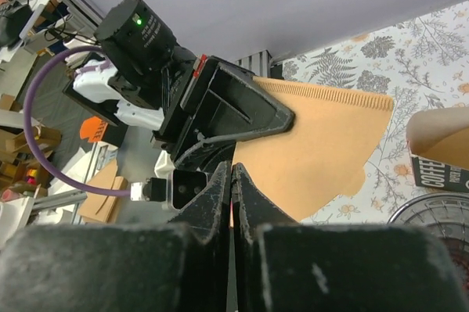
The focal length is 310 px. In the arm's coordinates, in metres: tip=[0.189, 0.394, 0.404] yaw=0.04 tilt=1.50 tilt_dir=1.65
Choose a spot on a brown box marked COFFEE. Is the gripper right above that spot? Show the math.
Brown box marked COFFEE: at (444, 152)
Where the gripper would land: (358, 282)
Gap right in the picture ≈ 0.154 m
Gap up in the picture ≈ 0.135 m
Picture right, in the arm's axes = (cos(yaw), sin(yaw)) = (cos(0.04), sin(0.04)) = (0.999, 0.040)
Picture up, in the arm's axes = (-sin(yaw), cos(yaw)) = (-0.040, 0.999)
Move = gap right × picture right + gap up × picture up = 0.154 × (0.999, 0.040) + 0.135 × (-0.040, 0.999) = (0.148, 0.141) m
New position = tip + move = (0.189, 0.394) + (0.148, 0.141) = (0.337, 0.535) m
Distance to move = √(0.148² + 0.141²) = 0.204 m
Lined up (within 0.02 m)? 0.204 ≥ 0.02, so no
